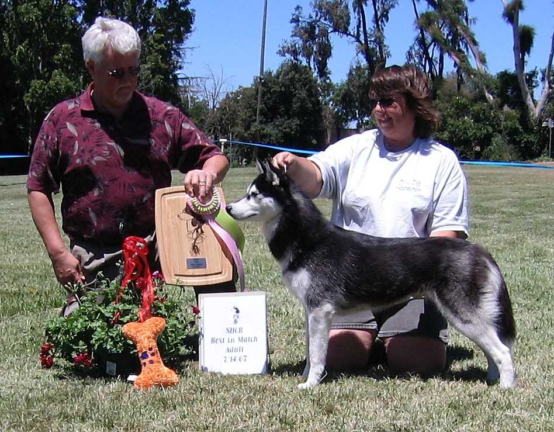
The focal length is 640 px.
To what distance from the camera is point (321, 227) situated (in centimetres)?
380

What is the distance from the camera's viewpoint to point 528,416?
3.25m

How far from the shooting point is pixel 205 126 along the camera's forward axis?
42.2 m

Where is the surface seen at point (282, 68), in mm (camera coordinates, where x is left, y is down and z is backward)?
(-360, -9556, -41812)

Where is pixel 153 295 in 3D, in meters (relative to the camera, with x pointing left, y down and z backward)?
(0.75, 0.48, -3.92)

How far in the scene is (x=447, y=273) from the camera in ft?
11.9

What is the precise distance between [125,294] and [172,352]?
1.50 ft

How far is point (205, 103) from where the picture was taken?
1781 inches

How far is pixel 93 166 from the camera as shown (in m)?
3.89

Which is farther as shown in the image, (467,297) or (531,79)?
(531,79)

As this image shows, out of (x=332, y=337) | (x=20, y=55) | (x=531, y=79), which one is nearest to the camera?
(x=332, y=337)

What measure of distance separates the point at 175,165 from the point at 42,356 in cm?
149

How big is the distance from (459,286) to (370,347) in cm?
91

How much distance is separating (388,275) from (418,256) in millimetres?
202

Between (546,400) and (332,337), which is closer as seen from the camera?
(546,400)

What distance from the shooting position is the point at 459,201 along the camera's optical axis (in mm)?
4066

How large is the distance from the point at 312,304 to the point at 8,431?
1714 mm

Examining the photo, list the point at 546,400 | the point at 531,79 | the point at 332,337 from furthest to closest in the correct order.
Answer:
1. the point at 531,79
2. the point at 332,337
3. the point at 546,400

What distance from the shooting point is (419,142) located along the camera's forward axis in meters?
4.19

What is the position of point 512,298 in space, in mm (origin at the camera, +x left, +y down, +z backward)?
(-2193, 768, -6008)

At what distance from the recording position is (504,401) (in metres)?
3.44

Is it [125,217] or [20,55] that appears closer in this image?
[125,217]

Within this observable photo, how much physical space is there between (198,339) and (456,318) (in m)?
1.71
